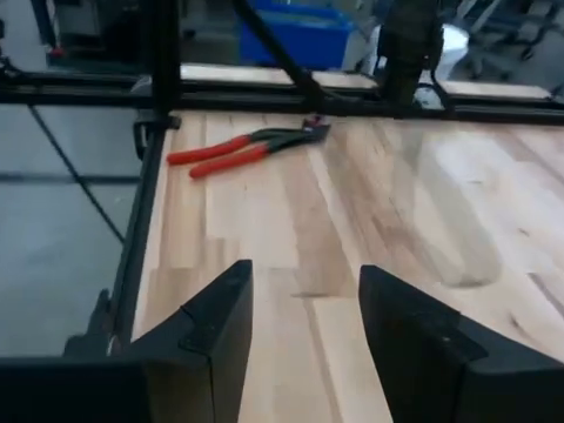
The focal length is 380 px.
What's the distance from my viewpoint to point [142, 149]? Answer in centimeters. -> 52.0 cm.
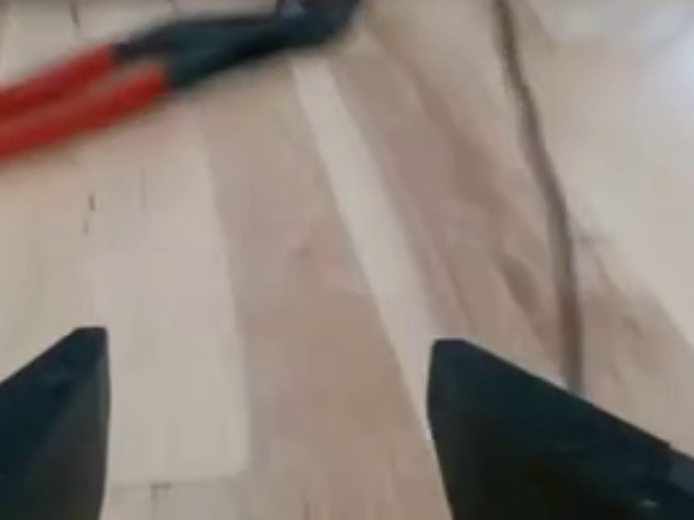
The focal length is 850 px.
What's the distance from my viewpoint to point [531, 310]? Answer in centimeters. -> 27.3 cm.
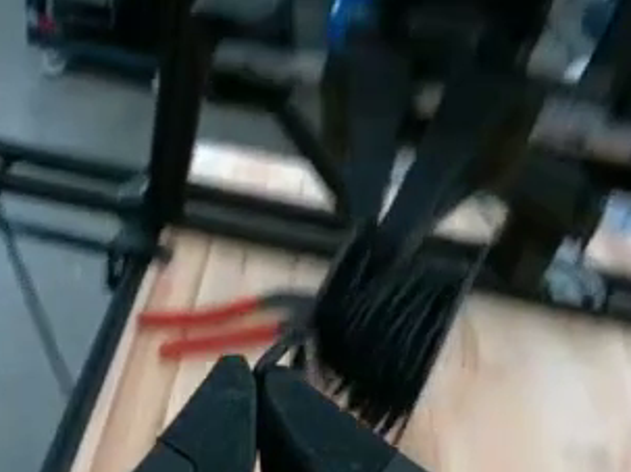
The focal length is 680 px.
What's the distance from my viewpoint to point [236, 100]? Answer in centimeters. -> 28.0 cm.
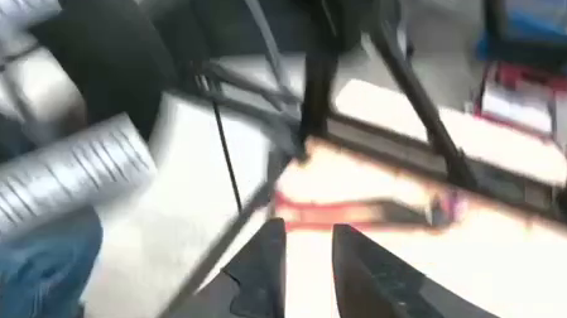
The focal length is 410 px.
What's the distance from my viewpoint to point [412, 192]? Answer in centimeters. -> 54.5 cm.
